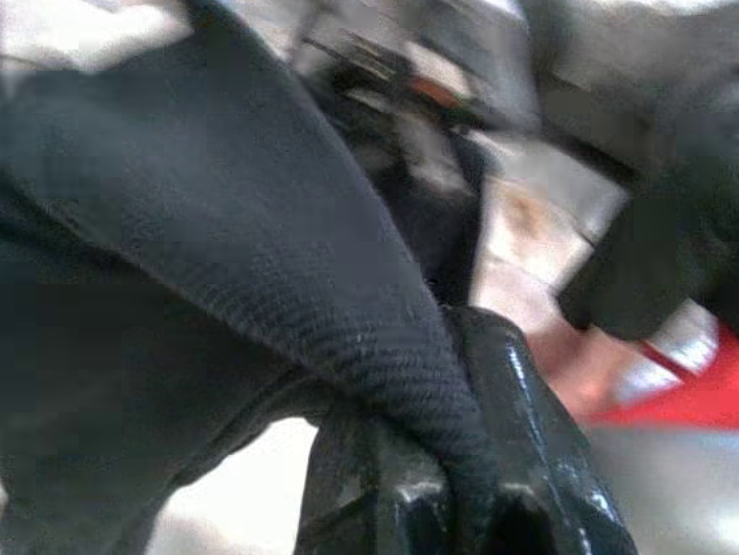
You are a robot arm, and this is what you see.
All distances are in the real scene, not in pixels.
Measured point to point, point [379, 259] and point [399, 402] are 2.0 cm apart.
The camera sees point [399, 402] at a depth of 6.0 cm.
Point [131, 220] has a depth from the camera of 7.5 cm.
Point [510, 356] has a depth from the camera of 6.8 cm.
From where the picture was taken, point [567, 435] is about 6.3 cm away.
